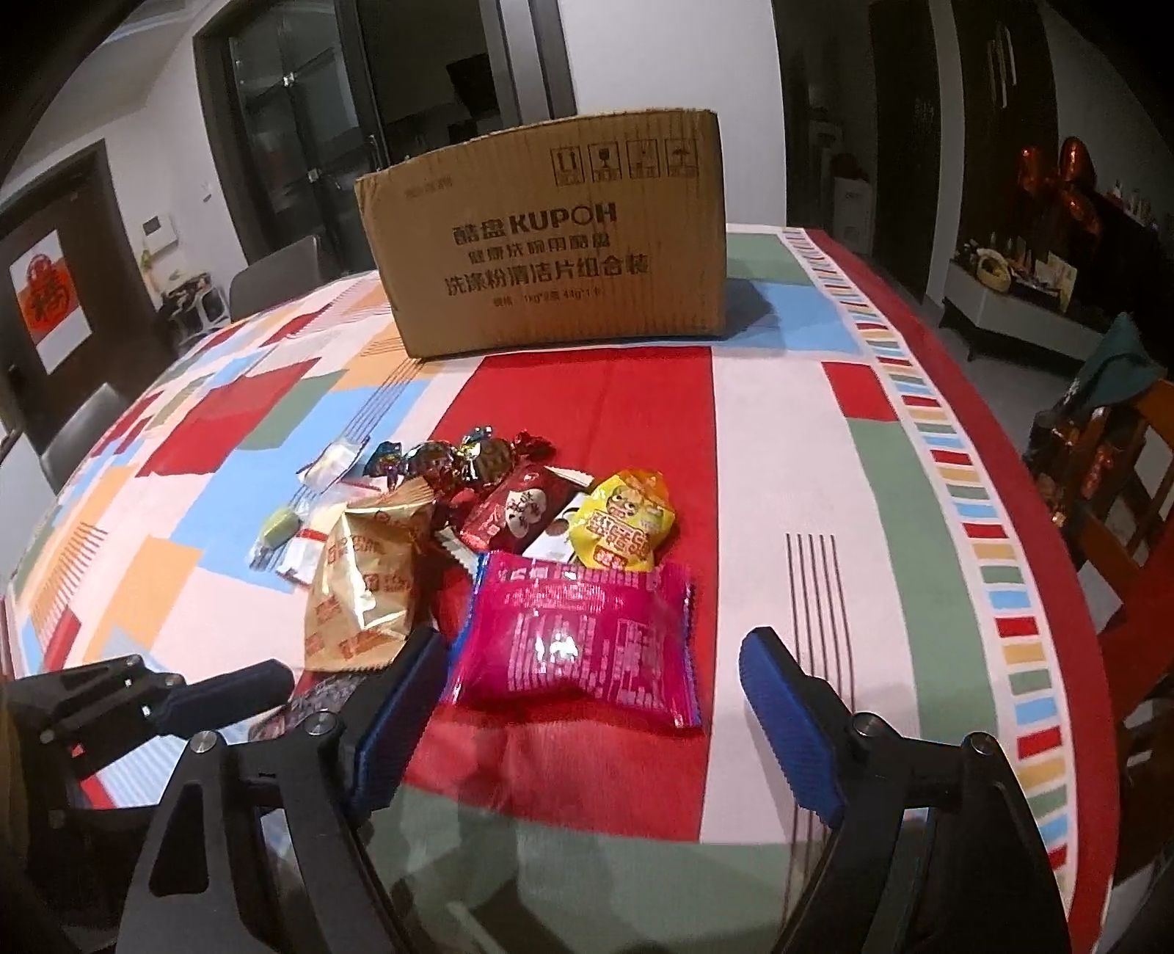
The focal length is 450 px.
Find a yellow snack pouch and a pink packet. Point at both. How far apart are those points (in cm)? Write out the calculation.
Yellow snack pouch: pixel (625, 518), depth ~ 16.1 cm
Pink packet: pixel (548, 630), depth ~ 12.6 cm
Offset in the image plane ~ 3.9 cm
Depth offset = 16.1 - 12.6 = 3.5 cm
Distance = sqrt(offset in the image plane**2 + depth offset**2) = sqrt(3.9**2 + 3.5**2) = 5.2 cm
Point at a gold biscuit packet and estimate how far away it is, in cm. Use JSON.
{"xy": [360, 610], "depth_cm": 13.3}
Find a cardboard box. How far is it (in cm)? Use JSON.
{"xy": [585, 227], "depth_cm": 23.0}
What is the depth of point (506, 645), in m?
0.126
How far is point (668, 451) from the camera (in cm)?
21.0
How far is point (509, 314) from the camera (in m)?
0.282
